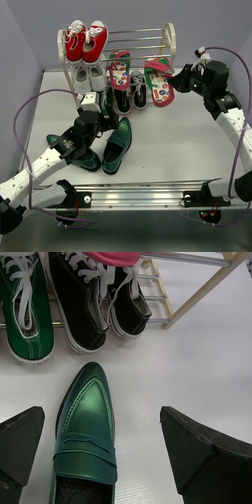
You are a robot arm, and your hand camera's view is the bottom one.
Fingertips to the green loafer at 85,434, what's the distance?
0.158 meters
How far is the fingertip position from the black sneakers at 81,301?
0.246 meters
